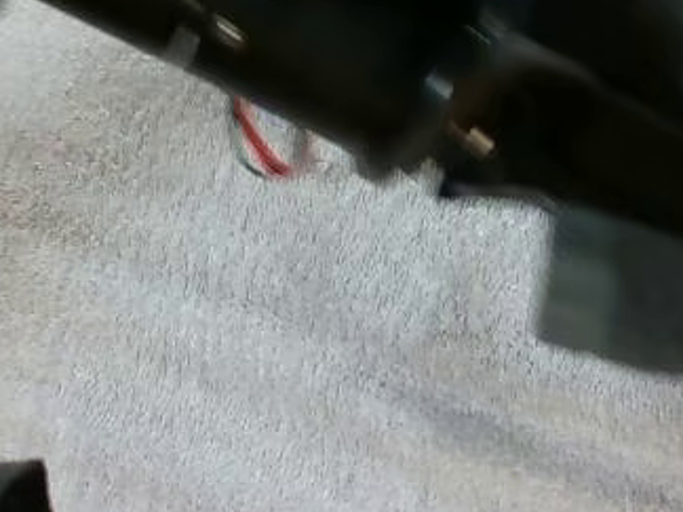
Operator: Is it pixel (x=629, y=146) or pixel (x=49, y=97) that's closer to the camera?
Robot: Should be pixel (x=629, y=146).
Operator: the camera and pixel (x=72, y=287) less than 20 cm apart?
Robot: no
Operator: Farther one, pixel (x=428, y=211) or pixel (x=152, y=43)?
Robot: My answer is pixel (x=428, y=211).
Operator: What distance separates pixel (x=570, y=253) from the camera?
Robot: I'd say 40.0 cm.
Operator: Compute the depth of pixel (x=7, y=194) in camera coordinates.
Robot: Roughly 51.5 cm.
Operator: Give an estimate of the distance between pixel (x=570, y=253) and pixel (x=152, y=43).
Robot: 16.6 cm
